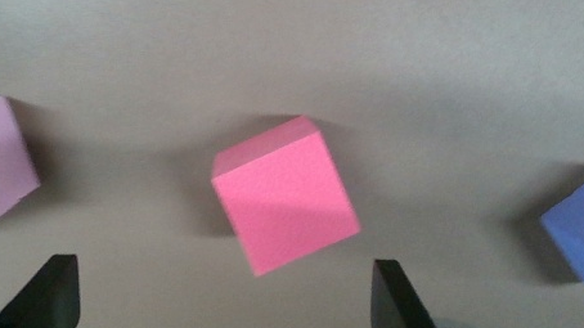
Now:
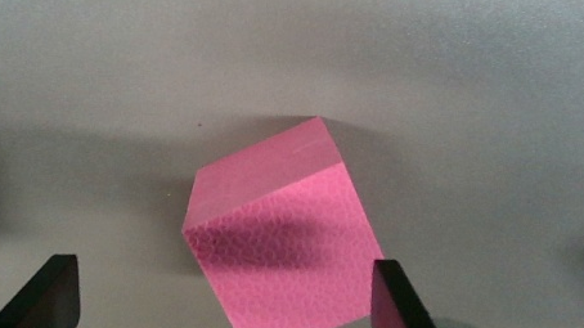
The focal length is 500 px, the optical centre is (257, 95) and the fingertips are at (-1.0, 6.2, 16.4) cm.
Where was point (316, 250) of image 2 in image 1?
[304, 196]
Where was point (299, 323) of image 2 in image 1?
[292, 246]
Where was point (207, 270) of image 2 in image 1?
[227, 209]
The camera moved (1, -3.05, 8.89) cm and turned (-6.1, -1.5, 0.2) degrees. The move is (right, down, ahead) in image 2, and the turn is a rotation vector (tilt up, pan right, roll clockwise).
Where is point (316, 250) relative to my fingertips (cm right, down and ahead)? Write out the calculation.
Match in image 1: (304, 196)
Lens distortion: small
Without the rotation = (304, 196) rotated by (6.1, 1.5, -0.2) degrees = (317, 142)
Parallax in y = 142 − 250 = -108 px
Pixels from centre = 142 − 95 = 47 px
Depth = (focal length × move down − pixels from centre × move ahead) ÷ parallax = (500 × (-3.05) − 47 × 8.89) ÷ (-108) = (-1525 − 417.83) ÷ (-108) = -1942.83 ÷ (-108) = 18.0 cm
Right of the camera = (x − centre x) × depth ÷ focal length = (316 − 257) × 18.0 ÷ 500 = 2.1 cm
Down from the camera = (y − centre y) × depth ÷ focal length = (250 − 95) × 18.0 ÷ 500 = 5.6 cm
Offset = (right, down, depth) − fingertips = (2.1, 5.6, 18.0) − (-1.0, 6.2, 16.4) = (3.1, -0.6, 1.6) cm
Between the fingers? no
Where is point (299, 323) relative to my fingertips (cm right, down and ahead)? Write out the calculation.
Match in image 1: (292, 246)
Lens distortion: small
Without the rotation = (292, 246) rotated by (6.1, 1.5, -0.2) degrees = (305, 190)
Parallax in y = 190 − 323 = -133 px
Pixels from centre = 190 − 95 = 95 px
Depth = (focal length × move down − pixels from centre × move ahead) ÷ parallax = (500 × (-3.05) − 95 × 8.89) ÷ (-133) = (-1525 − 844.55) ÷ (-133) = -2369.55 ÷ (-133) = 17.8 cm
Right of the camera = (x − centre x) × depth ÷ focal length = (299 − 257) × 17.8 ÷ 500 = 1.5 cm
Down from the camera = (y − centre y) × depth ÷ focal length = (323 − 95) × 17.8 ÷ 500 = 8.1 cm
Offset = (right, down, depth) − fingertips = (1.5, 8.1, 17.8) − (-1.0, 6.2, 16.4) = (2.5, 1.9, 1.4) cm
Between the fingers? no
